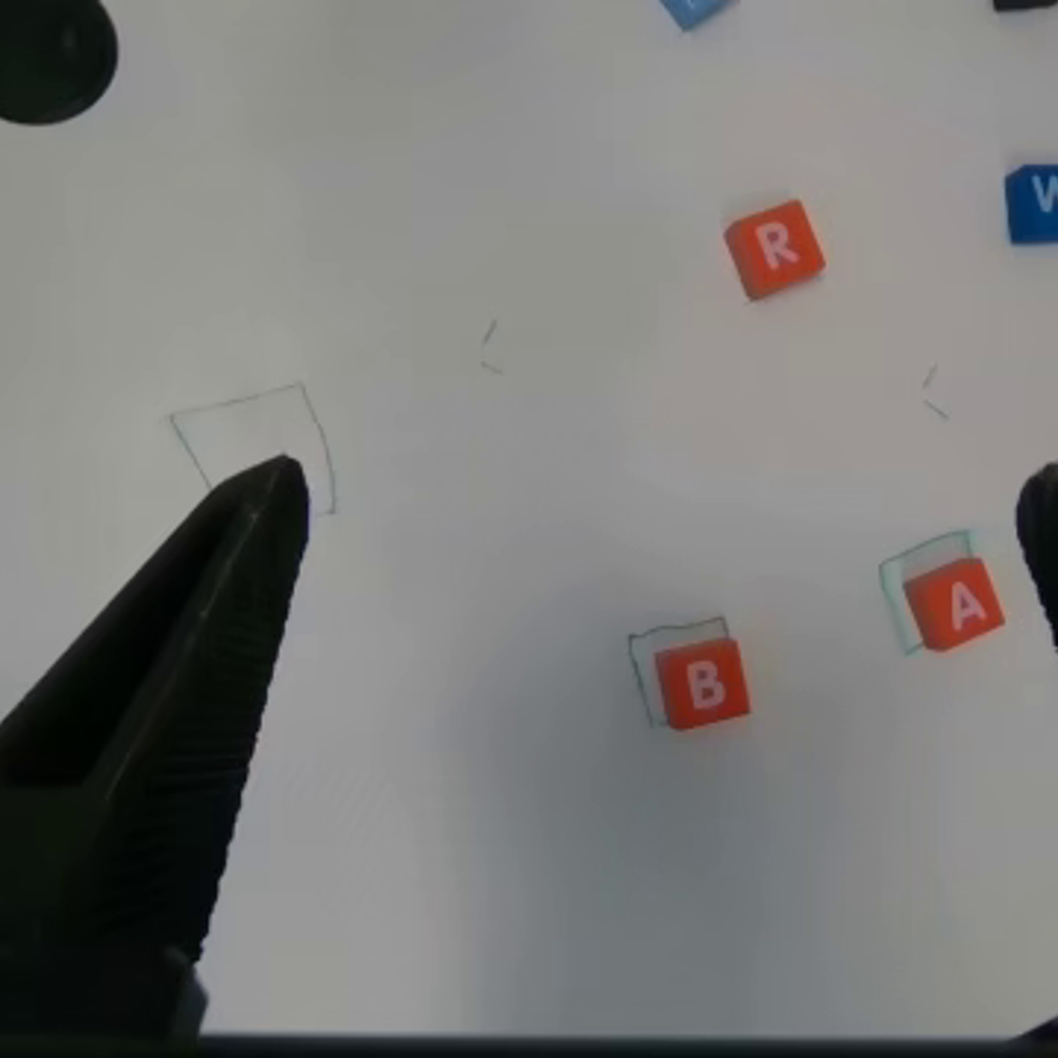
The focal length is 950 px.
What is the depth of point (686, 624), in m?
0.375
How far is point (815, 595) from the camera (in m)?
0.385
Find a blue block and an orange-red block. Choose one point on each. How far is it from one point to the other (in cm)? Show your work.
Blue block: at (1047, 189), depth ≈ 39.6 cm
Orange-red block: at (947, 592), depth ≈ 38.3 cm
Difference across the image ≈ 17.5 cm
Depth difference = 39.6 - 38.3 = 1.3 cm
Straight-line distance = sqrt(difference across the image^2 + depth difference^2) = sqrt(17.5^2 + 1.3^2) = 17.5 cm
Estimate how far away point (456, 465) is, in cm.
36.2
